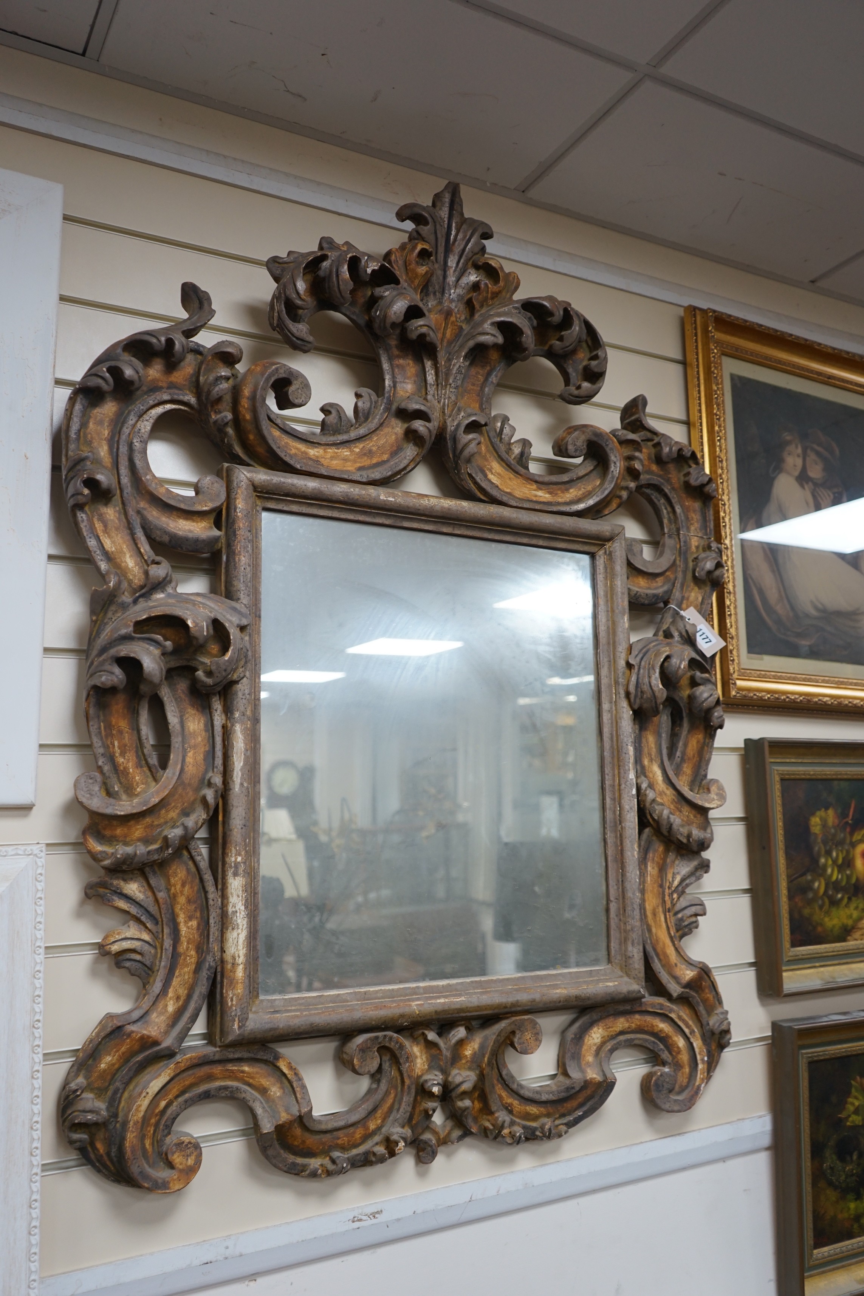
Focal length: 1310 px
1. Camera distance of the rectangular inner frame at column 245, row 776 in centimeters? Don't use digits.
one hundred sixty-six centimetres
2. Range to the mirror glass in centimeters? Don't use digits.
one hundred seventy-nine centimetres
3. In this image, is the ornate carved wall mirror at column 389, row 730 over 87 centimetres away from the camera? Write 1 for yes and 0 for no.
1
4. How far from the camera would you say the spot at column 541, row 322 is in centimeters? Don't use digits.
one hundred ninety-six centimetres
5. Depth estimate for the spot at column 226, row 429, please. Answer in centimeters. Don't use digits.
one hundred seventy-two centimetres
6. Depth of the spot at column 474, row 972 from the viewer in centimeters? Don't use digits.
one hundred seventy-eight centimetres
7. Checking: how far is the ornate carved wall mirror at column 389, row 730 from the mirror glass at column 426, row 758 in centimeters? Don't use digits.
seven centimetres
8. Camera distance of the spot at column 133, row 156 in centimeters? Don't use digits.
one hundred seventy-seven centimetres
